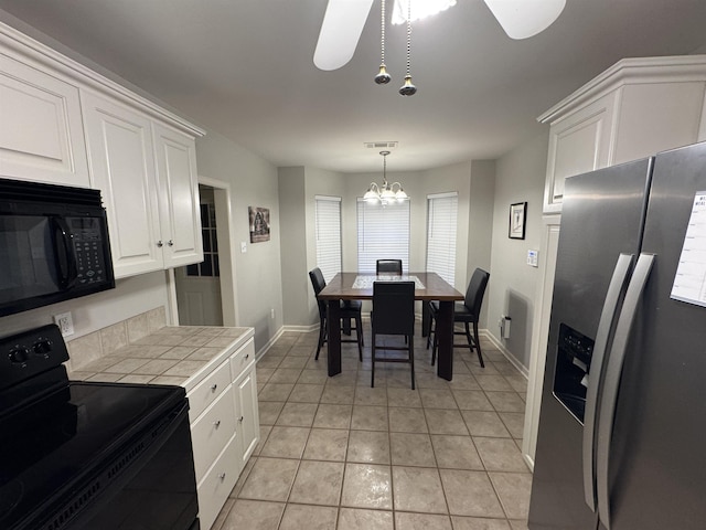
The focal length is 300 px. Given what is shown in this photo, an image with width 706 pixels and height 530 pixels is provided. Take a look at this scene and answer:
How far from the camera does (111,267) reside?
1.24m

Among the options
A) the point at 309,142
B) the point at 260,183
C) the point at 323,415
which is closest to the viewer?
the point at 323,415

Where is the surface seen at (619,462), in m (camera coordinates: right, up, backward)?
(0.78, -0.58, -0.87)

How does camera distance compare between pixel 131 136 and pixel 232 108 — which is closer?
pixel 131 136

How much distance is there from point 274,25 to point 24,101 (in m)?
0.92

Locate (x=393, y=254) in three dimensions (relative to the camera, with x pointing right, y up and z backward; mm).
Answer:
(679, 177, -5000)

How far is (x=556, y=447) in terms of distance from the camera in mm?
1230

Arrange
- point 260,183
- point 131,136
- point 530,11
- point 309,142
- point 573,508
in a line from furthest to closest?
point 260,183 → point 309,142 → point 131,136 → point 573,508 → point 530,11

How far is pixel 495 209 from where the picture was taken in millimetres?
3947

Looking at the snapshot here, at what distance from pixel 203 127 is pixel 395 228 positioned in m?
3.16

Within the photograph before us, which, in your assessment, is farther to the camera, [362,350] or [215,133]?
[362,350]

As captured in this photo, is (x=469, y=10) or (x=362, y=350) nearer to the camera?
(x=469, y=10)

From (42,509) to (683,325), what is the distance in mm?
1565

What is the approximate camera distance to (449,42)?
136 centimetres

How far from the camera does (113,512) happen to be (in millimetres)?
896

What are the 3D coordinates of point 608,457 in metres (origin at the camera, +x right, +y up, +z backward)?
(0.76, -0.57, -0.88)

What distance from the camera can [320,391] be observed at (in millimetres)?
2877

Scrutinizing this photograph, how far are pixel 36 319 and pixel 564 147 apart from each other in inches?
100

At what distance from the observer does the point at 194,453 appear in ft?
4.45

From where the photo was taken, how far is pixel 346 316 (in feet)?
11.3

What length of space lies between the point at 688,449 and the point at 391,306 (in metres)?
2.16

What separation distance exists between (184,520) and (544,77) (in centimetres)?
284

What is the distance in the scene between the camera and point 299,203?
418 cm
